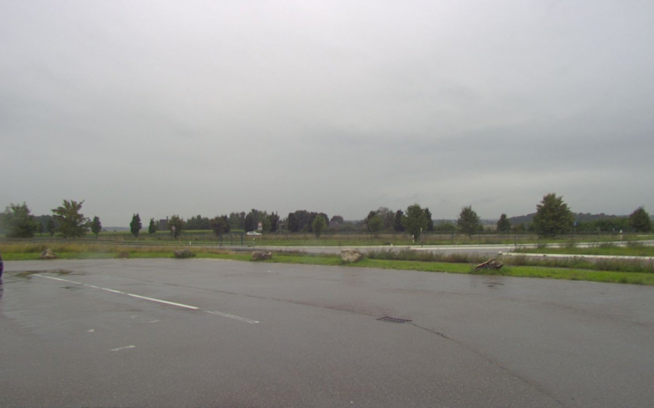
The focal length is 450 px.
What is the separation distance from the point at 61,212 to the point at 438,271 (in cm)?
7456

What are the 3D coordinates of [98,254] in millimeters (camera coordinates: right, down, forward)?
(-15479, 3304, 29589)

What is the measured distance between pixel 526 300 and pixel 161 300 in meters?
7.67

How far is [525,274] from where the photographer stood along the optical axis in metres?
12.7

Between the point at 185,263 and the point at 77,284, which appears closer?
the point at 77,284

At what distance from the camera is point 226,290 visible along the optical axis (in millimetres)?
11650

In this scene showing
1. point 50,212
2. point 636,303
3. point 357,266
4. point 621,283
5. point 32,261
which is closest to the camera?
point 636,303

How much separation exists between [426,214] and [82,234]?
2325 inches

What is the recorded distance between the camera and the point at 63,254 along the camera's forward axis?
2971cm

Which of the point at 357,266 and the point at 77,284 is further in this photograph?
the point at 357,266

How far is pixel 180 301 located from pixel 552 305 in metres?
7.45

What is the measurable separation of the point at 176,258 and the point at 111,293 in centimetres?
1439

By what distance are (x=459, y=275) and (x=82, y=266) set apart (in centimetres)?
1946

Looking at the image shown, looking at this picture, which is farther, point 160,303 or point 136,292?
point 136,292

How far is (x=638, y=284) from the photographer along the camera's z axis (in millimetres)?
10261

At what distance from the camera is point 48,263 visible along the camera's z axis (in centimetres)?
2529

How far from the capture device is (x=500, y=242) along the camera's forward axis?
48914mm

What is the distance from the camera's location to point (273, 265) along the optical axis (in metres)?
19.2

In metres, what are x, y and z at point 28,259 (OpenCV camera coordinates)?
(-19.16, 3.44, 27.84)

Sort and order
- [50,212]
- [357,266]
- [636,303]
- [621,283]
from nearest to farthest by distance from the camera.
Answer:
[636,303] → [621,283] → [357,266] → [50,212]

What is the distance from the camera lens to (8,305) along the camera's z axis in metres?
9.57

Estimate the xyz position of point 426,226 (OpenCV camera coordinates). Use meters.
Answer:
(12.07, 2.71, 54.99)

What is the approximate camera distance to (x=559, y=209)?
5528cm
